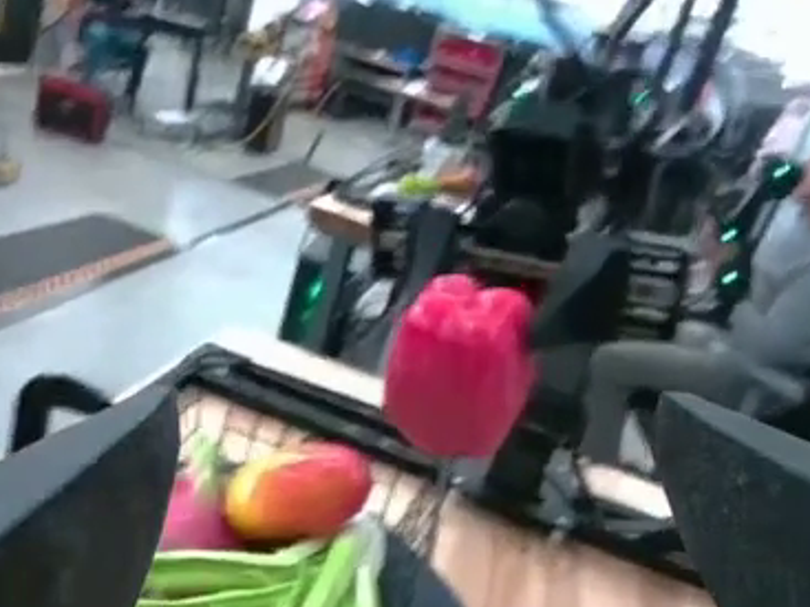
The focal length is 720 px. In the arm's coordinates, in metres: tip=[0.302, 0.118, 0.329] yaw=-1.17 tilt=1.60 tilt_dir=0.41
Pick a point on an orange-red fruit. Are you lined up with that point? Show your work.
Orange-red fruit: pixel (296, 495)
Spot straight below the gripper: below the picture
Gap right in the picture ≈ 0.000 m
Gap up in the picture ≈ 0.313 m
Picture right, in the arm's axes = (cos(yaw), sin(yaw)) = (cos(-1.17), sin(-1.17)) = (0.390, -0.921)
Picture up, in the arm's axes = (-sin(yaw), cos(yaw)) = (0.921, 0.390)
Move = gap right × picture right + gap up × picture up = 0.000 × (0.390, -0.921) + 0.313 × (0.921, 0.390) = (0.288, 0.122) m
New position = tip + move = (0.302, 0.118) + (0.288, 0.122) = (0.590, 0.240) m
Distance to move = √(0.288² + 0.122²) = 0.313 m
Lined up (within 0.02 m)? 0.313 ≥ 0.02, so no
